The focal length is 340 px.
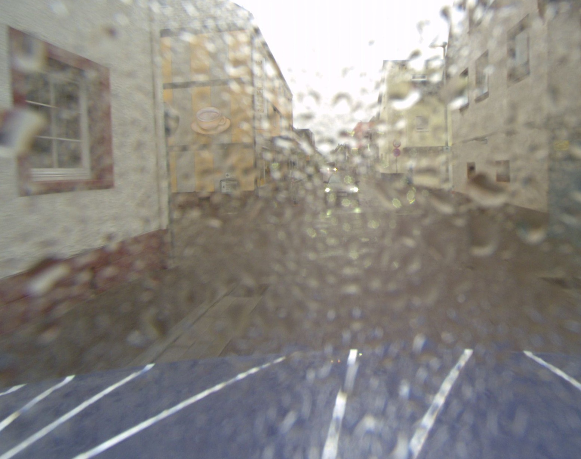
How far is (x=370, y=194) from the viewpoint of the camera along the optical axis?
70.0ft

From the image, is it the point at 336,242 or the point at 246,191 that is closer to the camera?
the point at 336,242

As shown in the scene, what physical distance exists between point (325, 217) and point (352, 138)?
5681cm

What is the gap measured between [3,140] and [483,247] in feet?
24.4

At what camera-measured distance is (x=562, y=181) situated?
5.64m

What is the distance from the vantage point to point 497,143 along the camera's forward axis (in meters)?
8.19

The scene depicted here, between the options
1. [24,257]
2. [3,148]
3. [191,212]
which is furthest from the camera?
[191,212]

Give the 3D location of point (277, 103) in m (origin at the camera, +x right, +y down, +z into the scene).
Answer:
(-0.93, -9.56, 25.36)

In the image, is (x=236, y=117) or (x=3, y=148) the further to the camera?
(x=236, y=117)

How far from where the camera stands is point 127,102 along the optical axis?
528cm

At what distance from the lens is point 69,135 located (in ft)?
15.5

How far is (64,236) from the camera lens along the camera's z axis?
444cm

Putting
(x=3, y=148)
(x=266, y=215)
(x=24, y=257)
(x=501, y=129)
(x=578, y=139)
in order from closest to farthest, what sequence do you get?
1. (x=3, y=148)
2. (x=24, y=257)
3. (x=578, y=139)
4. (x=501, y=129)
5. (x=266, y=215)

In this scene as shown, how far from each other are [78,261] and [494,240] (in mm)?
7451

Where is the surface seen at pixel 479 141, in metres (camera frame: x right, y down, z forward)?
(5.96, -2.71, 9.56)

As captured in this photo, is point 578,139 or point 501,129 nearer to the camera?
point 578,139

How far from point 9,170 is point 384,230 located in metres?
7.95

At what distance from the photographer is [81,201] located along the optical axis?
181 inches

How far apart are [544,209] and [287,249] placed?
18.5 ft

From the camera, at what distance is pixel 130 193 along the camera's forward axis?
553cm

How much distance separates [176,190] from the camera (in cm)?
1937

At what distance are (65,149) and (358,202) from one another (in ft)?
44.5

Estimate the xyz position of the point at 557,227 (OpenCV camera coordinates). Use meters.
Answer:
(5.22, 0.01, 5.87)
